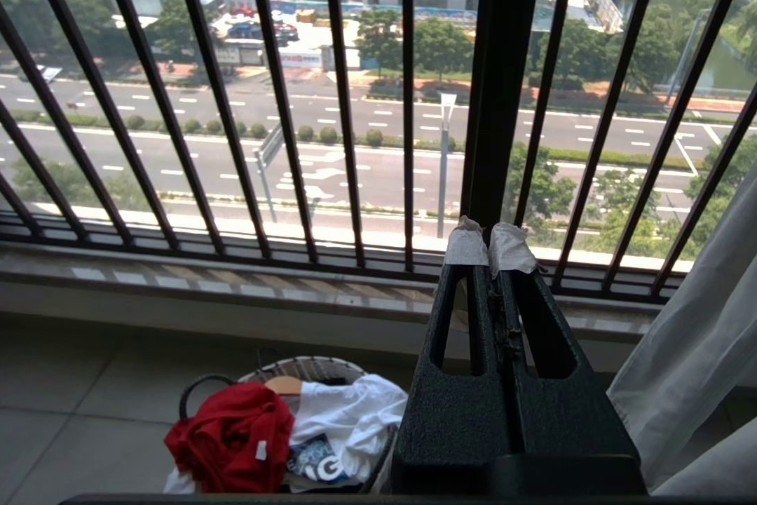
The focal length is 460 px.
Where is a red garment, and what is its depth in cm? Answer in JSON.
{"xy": [244, 416], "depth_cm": 81.0}
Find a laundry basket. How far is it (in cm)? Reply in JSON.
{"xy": [313, 369], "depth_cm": 98.5}
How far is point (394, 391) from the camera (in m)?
0.901
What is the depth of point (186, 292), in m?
1.188
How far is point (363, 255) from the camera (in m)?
1.167
